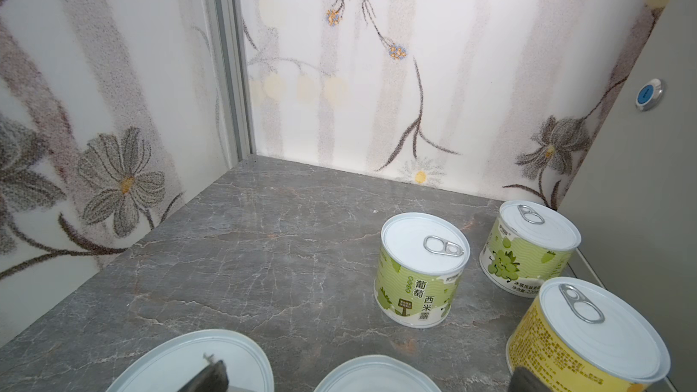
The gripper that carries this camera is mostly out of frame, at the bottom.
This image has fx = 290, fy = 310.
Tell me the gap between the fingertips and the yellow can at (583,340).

I estimate 16.5 cm.

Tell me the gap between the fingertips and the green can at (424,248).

I estimate 15.3 cm.

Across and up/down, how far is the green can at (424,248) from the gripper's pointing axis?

To center the green can at (424,248) on the tool axis, the gripper moves 5.2 cm right and 4.1 cm down.

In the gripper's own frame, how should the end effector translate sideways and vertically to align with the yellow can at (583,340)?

It's 14.0 cm right and 6.0 cm down in the gripper's frame.

